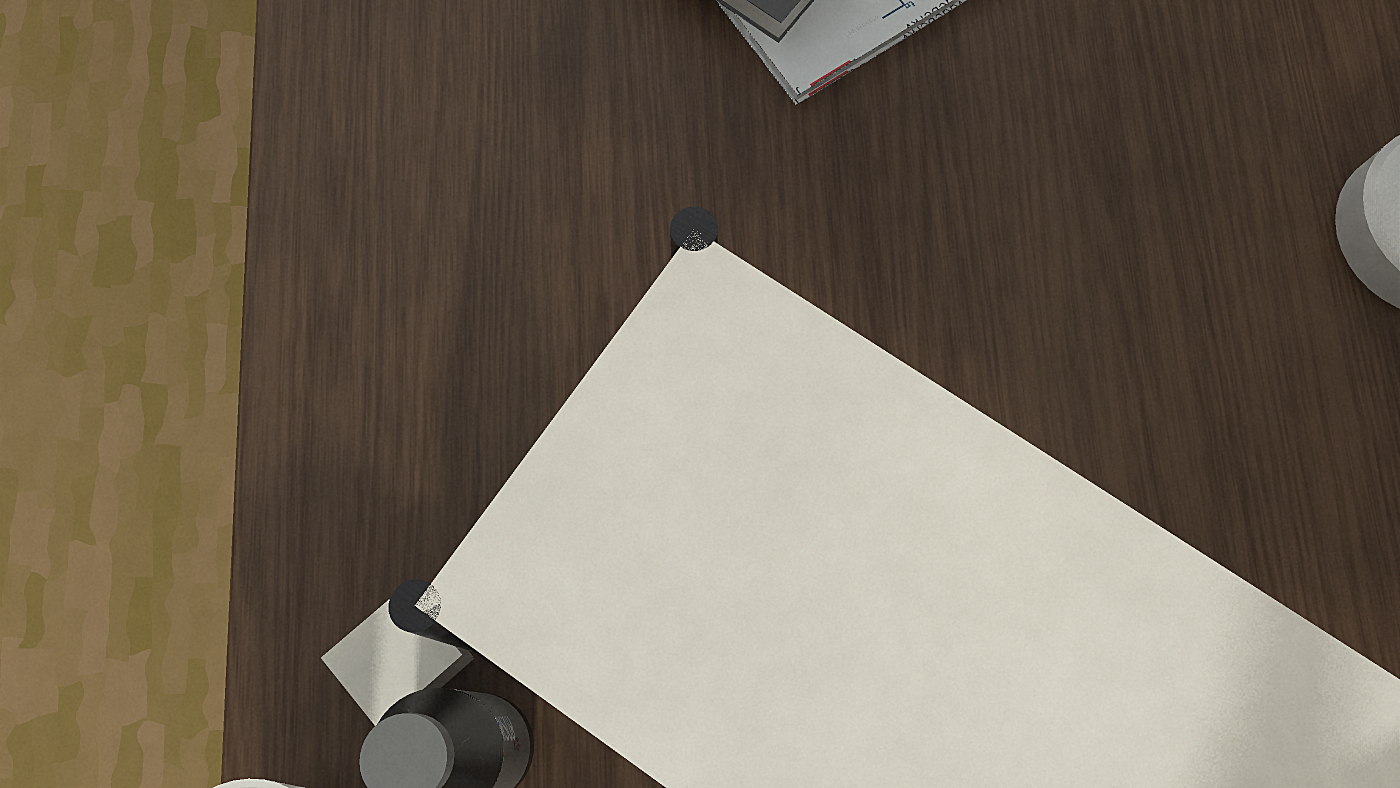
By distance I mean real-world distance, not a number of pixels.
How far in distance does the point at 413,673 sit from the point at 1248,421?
0.428 m

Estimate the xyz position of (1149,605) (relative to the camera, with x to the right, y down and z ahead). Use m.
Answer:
(0.155, 0.073, 0.411)

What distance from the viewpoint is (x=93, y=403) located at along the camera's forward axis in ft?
4.171

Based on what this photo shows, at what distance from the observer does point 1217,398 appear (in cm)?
60.7

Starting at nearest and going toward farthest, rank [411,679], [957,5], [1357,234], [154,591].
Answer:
1. [411,679]
2. [1357,234]
3. [957,5]
4. [154,591]

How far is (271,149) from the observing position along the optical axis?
64.0cm

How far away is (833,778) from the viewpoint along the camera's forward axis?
39.5 centimetres

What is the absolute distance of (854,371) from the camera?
1.419ft

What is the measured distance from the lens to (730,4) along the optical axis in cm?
65.0

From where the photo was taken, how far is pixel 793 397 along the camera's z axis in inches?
16.92

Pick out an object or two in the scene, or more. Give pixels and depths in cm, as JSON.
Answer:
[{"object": "block", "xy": [390, 663], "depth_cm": 53.9}]

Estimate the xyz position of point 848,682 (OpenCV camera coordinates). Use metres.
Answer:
(0.050, 0.098, 0.403)

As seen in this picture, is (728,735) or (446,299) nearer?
(728,735)

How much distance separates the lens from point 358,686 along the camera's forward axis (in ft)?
1.759

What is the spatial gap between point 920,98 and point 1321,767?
0.392 meters

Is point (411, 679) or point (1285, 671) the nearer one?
point (1285, 671)

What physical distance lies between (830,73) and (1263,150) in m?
0.238

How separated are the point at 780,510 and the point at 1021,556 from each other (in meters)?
0.085
